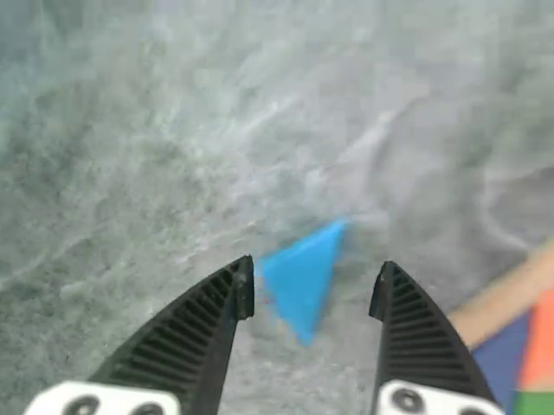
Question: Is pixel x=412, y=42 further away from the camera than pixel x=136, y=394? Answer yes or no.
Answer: Yes

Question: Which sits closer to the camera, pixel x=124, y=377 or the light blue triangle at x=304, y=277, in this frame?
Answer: pixel x=124, y=377

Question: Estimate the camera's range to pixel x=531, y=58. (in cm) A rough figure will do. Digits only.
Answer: 13

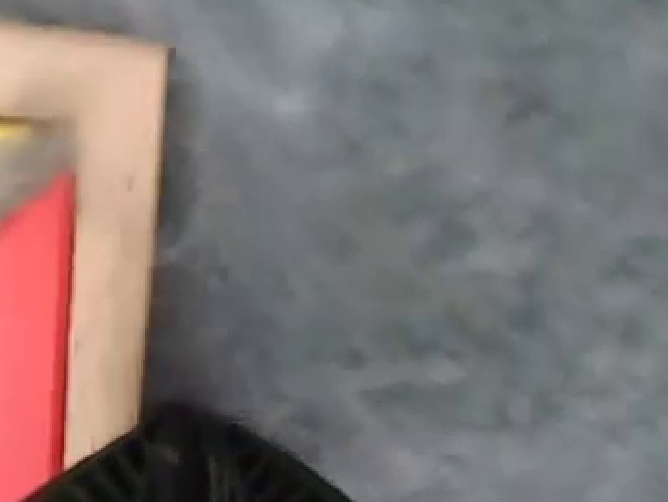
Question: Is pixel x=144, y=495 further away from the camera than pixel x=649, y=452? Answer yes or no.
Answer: No

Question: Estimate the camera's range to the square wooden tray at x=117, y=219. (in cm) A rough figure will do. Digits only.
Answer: 10

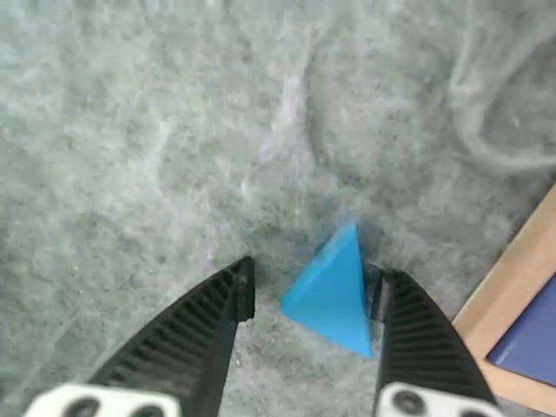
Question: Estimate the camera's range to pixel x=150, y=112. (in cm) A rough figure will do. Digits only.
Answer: 11

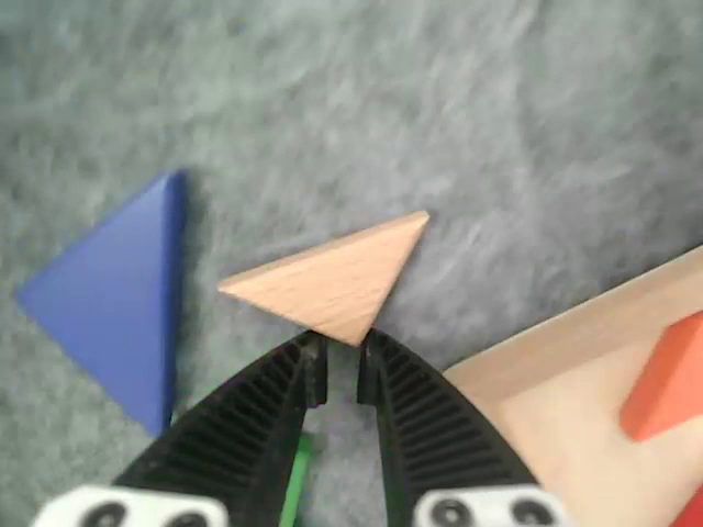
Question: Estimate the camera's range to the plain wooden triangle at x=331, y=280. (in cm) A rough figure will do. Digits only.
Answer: 11

